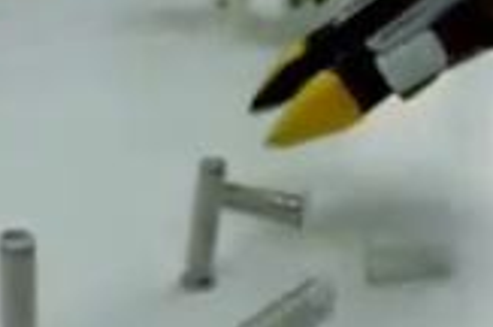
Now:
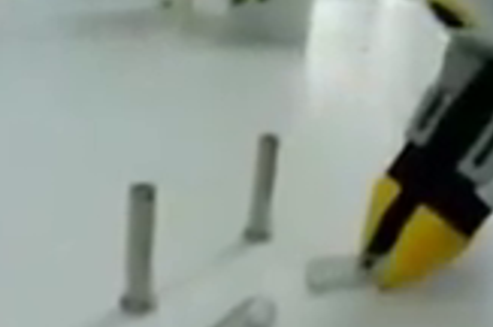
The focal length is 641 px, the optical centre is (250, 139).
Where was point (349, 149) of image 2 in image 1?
[408, 147]
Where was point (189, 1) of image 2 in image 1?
[245, 1]
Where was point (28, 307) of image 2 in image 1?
[89, 276]
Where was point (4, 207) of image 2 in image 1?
[65, 181]
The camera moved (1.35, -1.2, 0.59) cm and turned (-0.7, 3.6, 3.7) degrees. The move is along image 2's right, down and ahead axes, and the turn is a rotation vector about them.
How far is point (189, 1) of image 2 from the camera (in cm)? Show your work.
In image 1: (245, 1)
Lens distortion: small
Corrected for the turn = (245, 1) rotated by (0.7, -3.6, -3.7) degrees = (195, -6)
Disparity in y = -6 - 1 = -7 px, too small to triangulate
Estimated depth ≈ 94.2 cm
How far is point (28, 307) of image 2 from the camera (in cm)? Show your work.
In image 1: (89, 276)
Lens distortion: too large to triangulate
Estimated depth ≈ 26.7 cm
